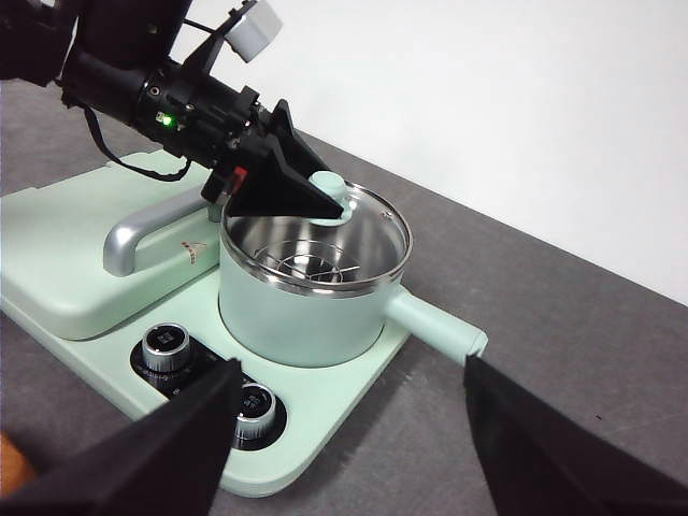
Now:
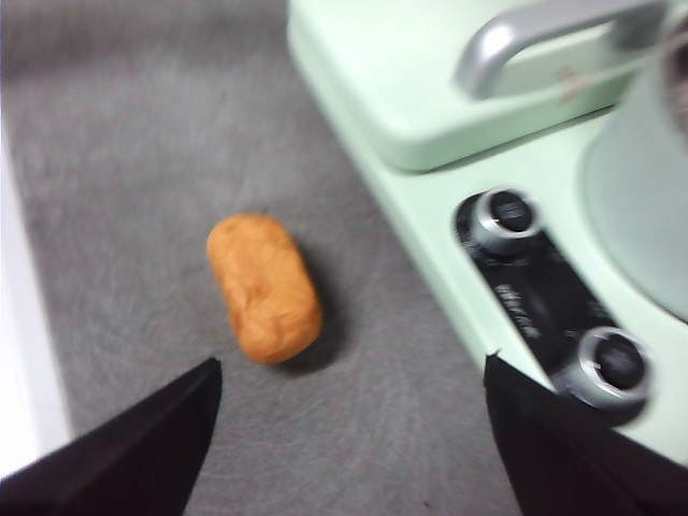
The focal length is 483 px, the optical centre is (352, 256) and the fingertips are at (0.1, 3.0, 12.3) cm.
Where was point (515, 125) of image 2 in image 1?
[162, 283]
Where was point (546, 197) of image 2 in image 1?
[197, 323]
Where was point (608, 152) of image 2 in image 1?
[225, 286]
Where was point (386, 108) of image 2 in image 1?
[56, 296]
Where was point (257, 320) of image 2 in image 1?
out of view
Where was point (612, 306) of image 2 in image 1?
[253, 372]
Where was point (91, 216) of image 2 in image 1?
out of view
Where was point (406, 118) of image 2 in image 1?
[74, 298]
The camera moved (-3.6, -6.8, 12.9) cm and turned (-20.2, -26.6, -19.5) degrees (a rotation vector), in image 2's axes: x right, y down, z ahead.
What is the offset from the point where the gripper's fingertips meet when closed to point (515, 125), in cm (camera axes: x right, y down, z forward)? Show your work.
Same point in image 1: (162, 283)
Lens distortion: small
Without the rotation = (162, 283) rotated by (20.2, 26.6, 19.5) degrees = (421, 85)
Shift in x = 421 − 515 = -94 px
Pixels from centre = 421 − 352 = 69 px
Depth = (focal length × move right − pixels from centre × move ahead) / shift = (483 × (-3.6) − 69 × 12.9) / (-94) = (-1738.8 − 890.1) / (-94) = -2628.9 / (-94) = 28.0 cm
Right of the camera = (x − centre x) × depth / focal length = (515 − 352) × 28.0 / 483 = 9.4 cm
Down from the camera = (y − centre y) × depth / focal length = (125 − 256) × 28.0 / 483 = -7.6 cm
From the fingertips = (right, down, depth) − fingertips = (9.4, -7.6, 28.0) − (0.1, 3.0, 12.3) = (9.3, -10.6, 15.7) cm
Between the fingers? no
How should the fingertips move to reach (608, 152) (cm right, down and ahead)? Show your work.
Same point in image 1: (225, 286)
Lens distortion: small
Without the rotation = (225, 286) rotated by (20.2, 26.6, 19.5) degrees = (479, 105)
Shift in x = 479 − 608 = -129 px
Pixels from centre = 479 − 352 = 127 px
Depth = (focal length × move right − pixels from centre × move ahead) / shift = (483 × (-3.6) − 127 × 12.9) / (-129) = (-1738.8 − 1638.3) / (-129) = -3377.1 / (-129) = 26.2 cm
Right of the camera = (x − centre x) × depth / focal length = (608 − 352) × 26.2 / 483 = 13.9 cm
Down from the camera = (y − centre y) × depth / focal length = (152 − 256) × 26.2 / 483 = -5.6 cm
From the fingertips = (right, down, depth) − fingertips = (13.9, -5.6, 26.2) − (0.1, 3.0, 12.3) = (13.8, -8.6, 13.9) cm
Between the fingers? no
